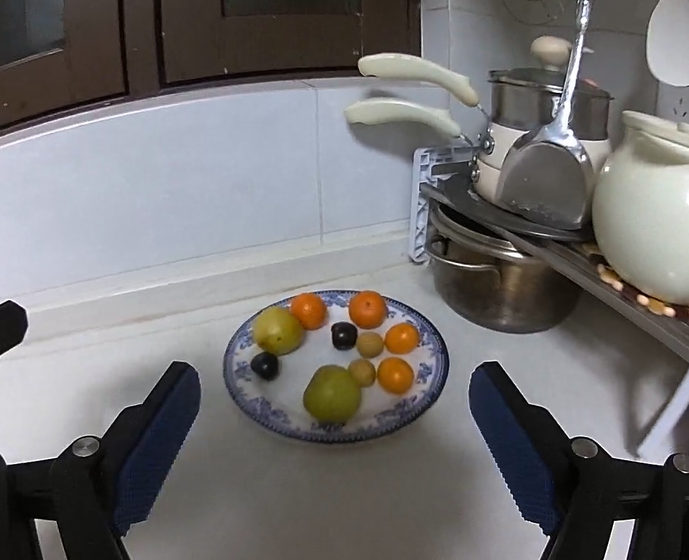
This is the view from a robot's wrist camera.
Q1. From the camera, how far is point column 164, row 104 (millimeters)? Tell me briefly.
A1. Maybe 344 millimetres.

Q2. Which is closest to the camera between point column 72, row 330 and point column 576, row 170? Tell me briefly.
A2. Point column 576, row 170.

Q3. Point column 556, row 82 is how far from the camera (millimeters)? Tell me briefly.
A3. Roughly 303 millimetres from the viewpoint.

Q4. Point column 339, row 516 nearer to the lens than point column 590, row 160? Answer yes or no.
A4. Yes

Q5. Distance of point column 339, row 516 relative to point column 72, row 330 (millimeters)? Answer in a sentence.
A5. It comes to 376 millimetres.

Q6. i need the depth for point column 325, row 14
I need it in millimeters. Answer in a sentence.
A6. That's 410 millimetres.

